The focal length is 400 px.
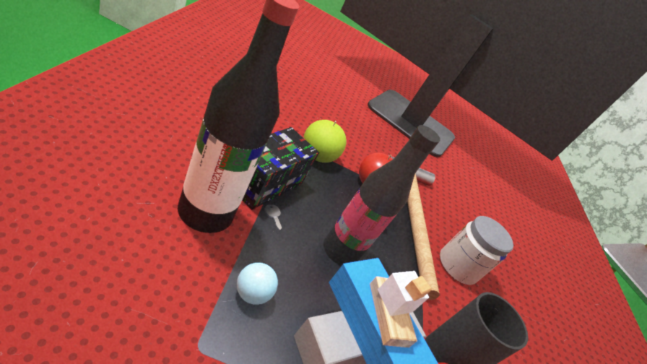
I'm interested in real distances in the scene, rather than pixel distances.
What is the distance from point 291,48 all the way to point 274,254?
0.659 m

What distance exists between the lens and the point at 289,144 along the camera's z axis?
1.992 feet

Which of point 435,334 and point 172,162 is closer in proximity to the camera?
point 435,334

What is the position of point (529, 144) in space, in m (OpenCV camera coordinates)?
(0.462, -0.085, 0.899)

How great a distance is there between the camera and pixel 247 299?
45.5cm

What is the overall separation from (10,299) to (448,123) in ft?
3.360

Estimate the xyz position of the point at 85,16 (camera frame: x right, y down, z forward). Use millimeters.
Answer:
(-1257, -872, 2120)

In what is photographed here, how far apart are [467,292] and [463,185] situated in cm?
31.5

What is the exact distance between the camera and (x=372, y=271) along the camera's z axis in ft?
1.559

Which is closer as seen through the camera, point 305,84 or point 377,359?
point 377,359

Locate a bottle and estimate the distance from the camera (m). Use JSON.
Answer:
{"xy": [236, 126], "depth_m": 0.412}

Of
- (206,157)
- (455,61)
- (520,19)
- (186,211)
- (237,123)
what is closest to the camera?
(237,123)

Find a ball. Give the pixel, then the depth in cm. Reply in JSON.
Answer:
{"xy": [257, 283], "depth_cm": 45.0}

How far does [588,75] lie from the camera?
31.31 inches

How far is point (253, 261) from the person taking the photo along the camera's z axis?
0.522m

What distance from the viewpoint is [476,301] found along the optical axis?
0.479 metres

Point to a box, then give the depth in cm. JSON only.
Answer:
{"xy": [280, 167], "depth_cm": 56.1}

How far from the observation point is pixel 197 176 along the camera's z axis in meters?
0.468

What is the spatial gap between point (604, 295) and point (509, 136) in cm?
56.3

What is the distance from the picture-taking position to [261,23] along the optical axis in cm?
37.2

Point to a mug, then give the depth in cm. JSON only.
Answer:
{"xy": [474, 336], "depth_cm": 46.5}
